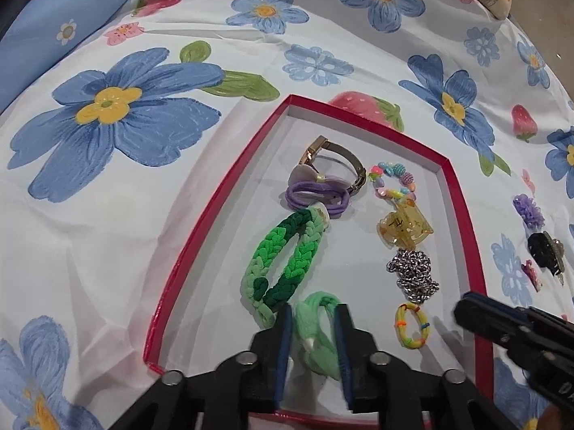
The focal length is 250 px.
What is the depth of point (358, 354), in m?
0.082
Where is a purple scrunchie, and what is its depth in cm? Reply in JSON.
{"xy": [298, 201], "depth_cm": 17.9}
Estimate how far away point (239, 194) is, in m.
0.172
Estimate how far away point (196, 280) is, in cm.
13.1
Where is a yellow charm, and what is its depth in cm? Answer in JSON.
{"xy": [403, 229], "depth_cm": 18.8}
